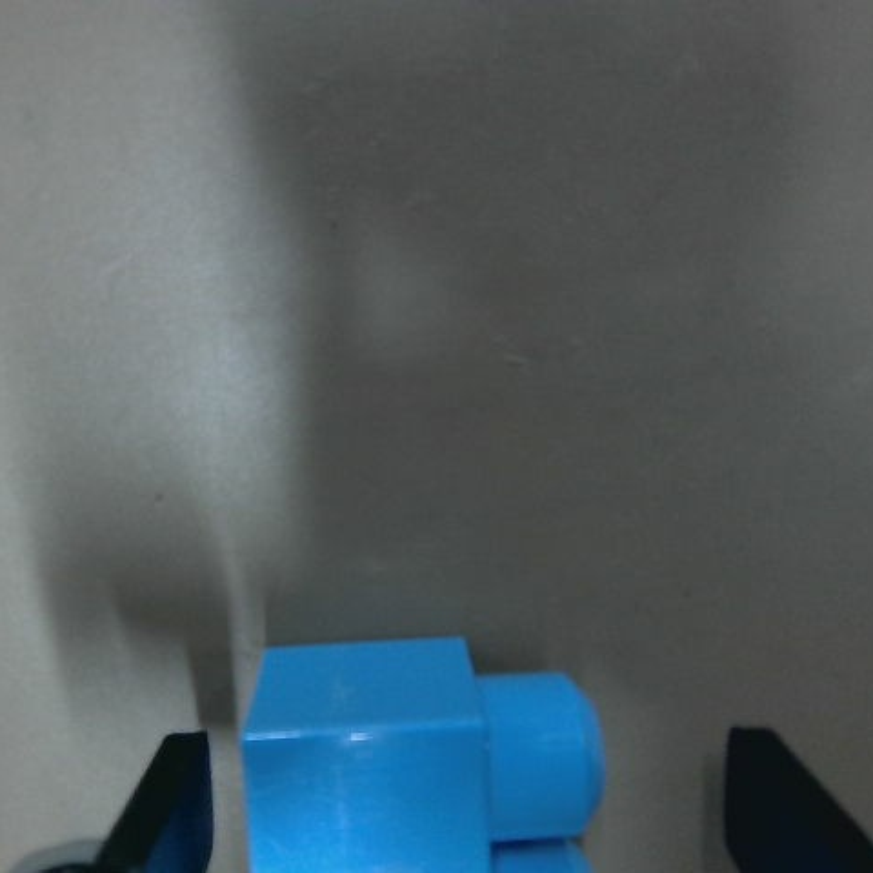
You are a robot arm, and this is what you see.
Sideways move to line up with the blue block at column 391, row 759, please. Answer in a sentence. The horizontal offset in the image from the tool tip to the blue block at column 391, row 759 is 14 millimeters left.
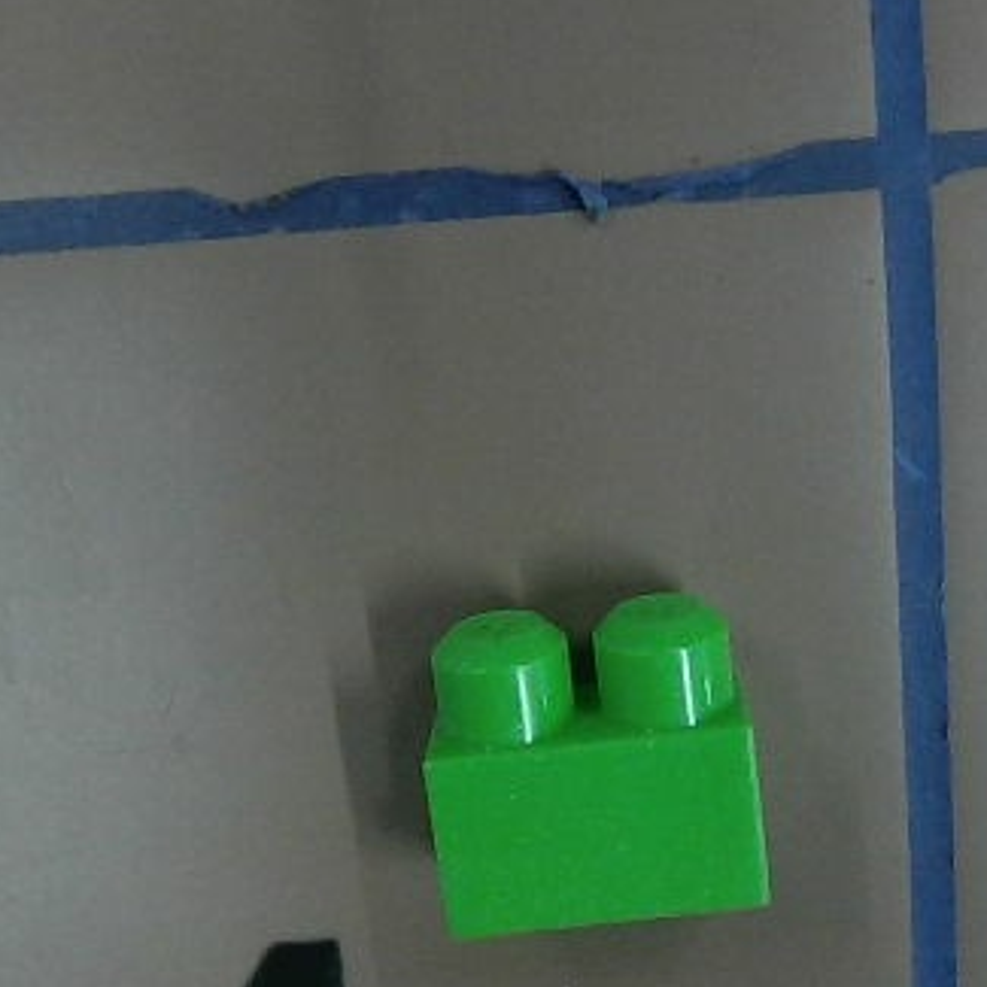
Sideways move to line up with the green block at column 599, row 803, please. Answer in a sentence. The horizontal offset in the image from the tool tip to the green block at column 599, row 803 is 24 millimeters left.
